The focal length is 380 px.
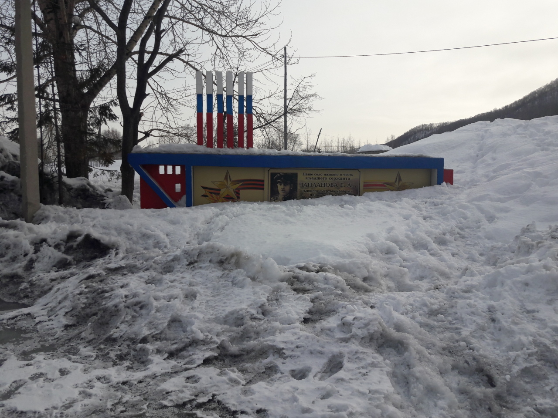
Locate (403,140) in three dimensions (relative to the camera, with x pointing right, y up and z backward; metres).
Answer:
(19.68, 10.83, -60.41)

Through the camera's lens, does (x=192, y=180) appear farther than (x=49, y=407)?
Yes

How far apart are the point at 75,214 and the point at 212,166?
8.39ft

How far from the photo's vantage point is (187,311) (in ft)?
11.3

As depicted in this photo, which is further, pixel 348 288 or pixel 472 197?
pixel 472 197

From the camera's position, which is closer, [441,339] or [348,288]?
[441,339]

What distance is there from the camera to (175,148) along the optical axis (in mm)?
7574

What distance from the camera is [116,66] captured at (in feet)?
29.3

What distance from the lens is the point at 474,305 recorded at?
326 centimetres

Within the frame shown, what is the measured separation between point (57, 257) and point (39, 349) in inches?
86.6

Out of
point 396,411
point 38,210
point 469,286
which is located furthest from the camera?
point 38,210

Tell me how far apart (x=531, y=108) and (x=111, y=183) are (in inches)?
1944

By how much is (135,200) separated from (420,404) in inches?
352

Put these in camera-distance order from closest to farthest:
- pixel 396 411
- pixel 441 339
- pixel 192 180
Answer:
1. pixel 396 411
2. pixel 441 339
3. pixel 192 180

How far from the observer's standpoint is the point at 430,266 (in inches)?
170

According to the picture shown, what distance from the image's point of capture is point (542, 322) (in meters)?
2.93

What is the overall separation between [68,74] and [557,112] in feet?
135

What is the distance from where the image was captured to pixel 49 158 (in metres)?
7.85

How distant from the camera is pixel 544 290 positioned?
10.7 feet

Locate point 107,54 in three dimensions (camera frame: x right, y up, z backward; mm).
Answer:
(-4271, 3858, -9477)

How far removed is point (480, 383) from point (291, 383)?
1.24m

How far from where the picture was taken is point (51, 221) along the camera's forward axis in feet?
19.6

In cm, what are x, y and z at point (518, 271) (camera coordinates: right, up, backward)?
(222, -58, -351)
